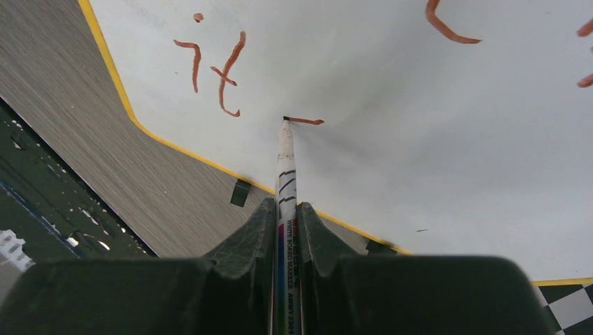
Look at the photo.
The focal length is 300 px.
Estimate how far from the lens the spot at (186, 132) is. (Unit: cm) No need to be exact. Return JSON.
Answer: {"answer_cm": 23}
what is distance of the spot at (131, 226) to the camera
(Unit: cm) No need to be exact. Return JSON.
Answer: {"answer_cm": 31}
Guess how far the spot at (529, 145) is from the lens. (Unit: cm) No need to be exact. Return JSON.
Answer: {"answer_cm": 13}
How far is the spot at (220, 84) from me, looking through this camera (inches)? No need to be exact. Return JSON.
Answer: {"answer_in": 7}
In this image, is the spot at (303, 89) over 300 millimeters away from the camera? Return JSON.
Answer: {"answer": false}
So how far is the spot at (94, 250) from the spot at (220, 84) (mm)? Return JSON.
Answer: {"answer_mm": 265}
